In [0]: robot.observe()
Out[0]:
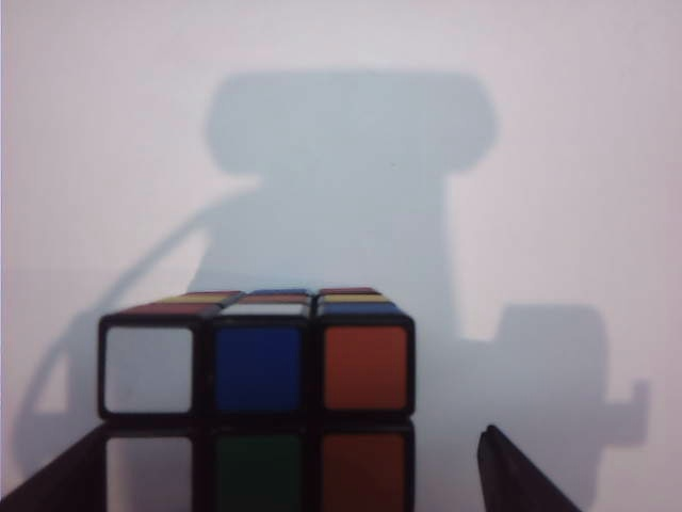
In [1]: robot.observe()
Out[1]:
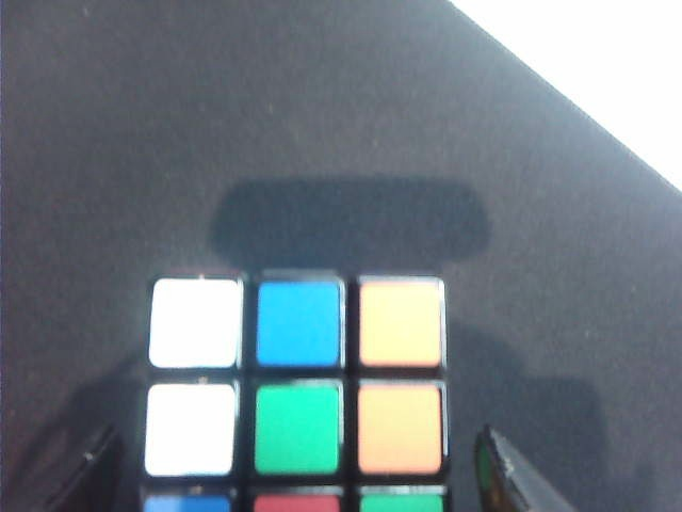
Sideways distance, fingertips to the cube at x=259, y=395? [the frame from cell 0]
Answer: Left 0.006 metres
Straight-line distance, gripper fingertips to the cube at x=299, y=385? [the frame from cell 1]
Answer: ~0.015 metres
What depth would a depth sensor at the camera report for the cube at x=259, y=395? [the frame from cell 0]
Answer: ~0.085 metres
